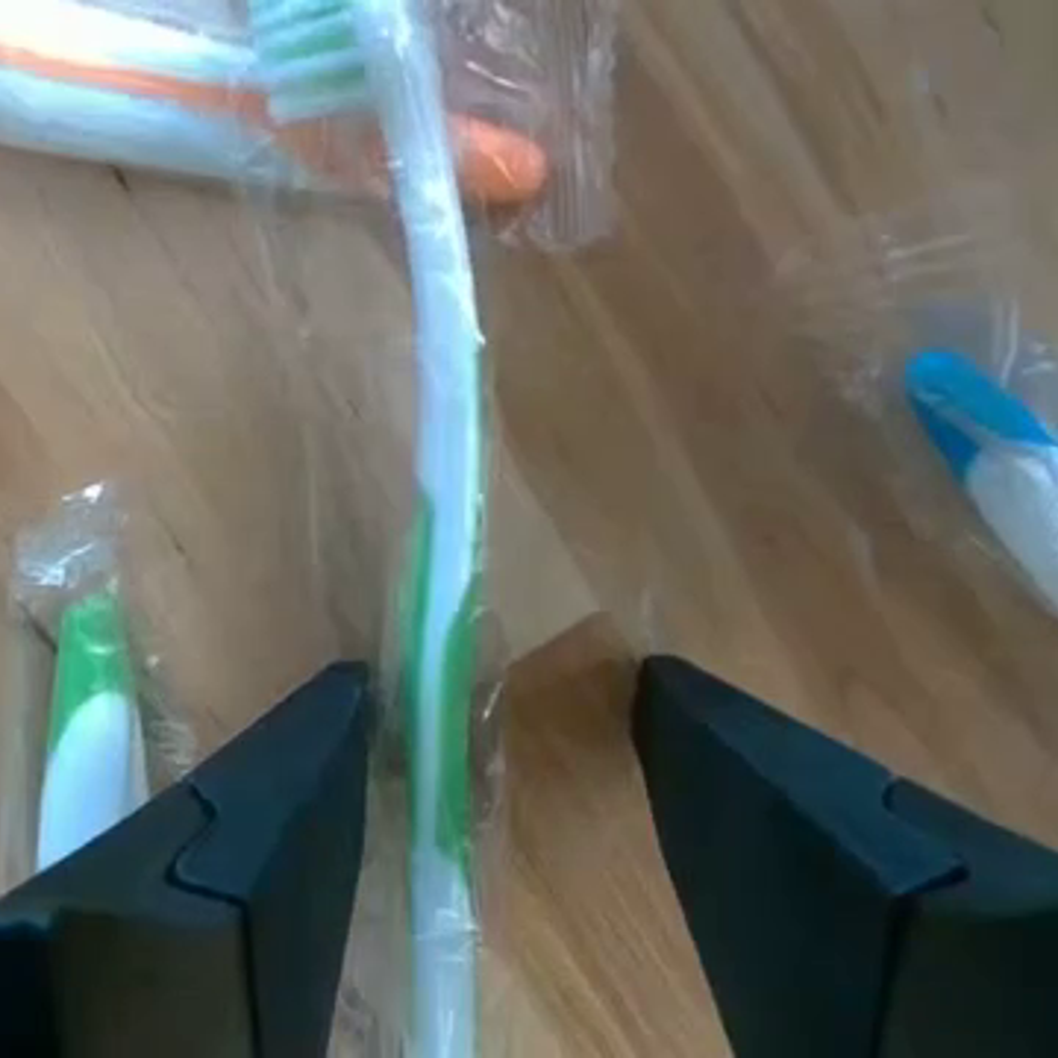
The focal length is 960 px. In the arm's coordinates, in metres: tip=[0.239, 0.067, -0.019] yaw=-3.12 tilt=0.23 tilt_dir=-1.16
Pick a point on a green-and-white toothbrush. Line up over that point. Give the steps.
Green-and-white toothbrush: pixel (451, 448)
Going straight down, the gripper lands at: (523, 689)
Gap right in the picture: about -0.008 m
Gap up in the picture: about 0.028 m
Picture right, in the arm's axes = (cos(yaw), sin(yaw)) = (cos(-3.12), sin(-3.12)) = (-1.000, -0.022)
Picture up, in the arm's axes = (-sin(yaw), cos(yaw)) = (0.022, -1.000)
Move = gap right * picture right + gap up * picture up = -0.008 * (-1.000, -0.022) + 0.028 * (0.022, -1.000) = (0.009, -0.028) m
Target = tip + move = (0.239, 0.067) + (0.009, -0.028) = (0.248, 0.039) m
Distance to move = sqrt(0.009^2 + (-0.028)^2) = 0.029 m
Lined up already (within 0.02 m)? 0.029 >= 0.02, so no
